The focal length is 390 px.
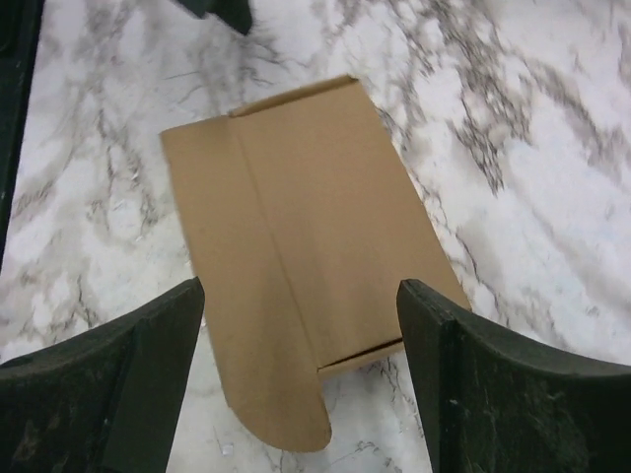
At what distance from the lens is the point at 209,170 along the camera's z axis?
24.4cm

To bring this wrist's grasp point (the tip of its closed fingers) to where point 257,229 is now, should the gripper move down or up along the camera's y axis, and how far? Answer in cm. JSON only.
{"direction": "up", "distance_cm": 2.4}

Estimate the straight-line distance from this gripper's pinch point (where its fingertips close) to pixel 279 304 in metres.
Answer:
0.068

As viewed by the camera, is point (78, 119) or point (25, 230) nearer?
point (25, 230)

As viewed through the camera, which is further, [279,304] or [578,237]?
[578,237]

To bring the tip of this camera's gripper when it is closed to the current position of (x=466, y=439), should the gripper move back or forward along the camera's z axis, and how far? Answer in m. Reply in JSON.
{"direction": "back", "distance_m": 0.063}

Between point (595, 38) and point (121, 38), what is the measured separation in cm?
43.4

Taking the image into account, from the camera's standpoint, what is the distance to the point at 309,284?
21.6 cm

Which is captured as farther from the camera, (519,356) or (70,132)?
(70,132)

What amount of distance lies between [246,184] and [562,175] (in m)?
0.240

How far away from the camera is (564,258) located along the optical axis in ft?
0.897

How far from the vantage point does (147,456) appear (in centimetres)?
9.8

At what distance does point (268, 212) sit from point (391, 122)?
5.81 inches

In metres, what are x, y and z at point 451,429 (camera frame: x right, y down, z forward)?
(0.033, 0.047, 0.095)

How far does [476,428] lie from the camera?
8.0 cm

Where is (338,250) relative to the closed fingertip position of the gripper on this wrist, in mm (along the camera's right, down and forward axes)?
(19, -11, 73)

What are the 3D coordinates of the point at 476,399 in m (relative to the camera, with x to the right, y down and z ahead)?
(0.033, 0.033, 0.080)

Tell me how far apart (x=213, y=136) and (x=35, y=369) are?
210 mm

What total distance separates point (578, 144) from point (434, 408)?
11.44 inches

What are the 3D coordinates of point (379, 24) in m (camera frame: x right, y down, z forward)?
(0.057, -0.199, 0.358)

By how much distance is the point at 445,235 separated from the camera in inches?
11.13

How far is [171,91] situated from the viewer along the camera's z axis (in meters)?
0.339

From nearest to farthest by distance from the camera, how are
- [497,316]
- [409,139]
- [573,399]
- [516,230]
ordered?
[573,399]
[497,316]
[516,230]
[409,139]

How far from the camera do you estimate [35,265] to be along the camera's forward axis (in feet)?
0.940

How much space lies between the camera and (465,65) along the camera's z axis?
33.7 cm

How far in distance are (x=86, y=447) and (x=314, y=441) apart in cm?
14.9

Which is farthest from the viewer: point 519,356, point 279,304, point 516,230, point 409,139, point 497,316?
point 409,139
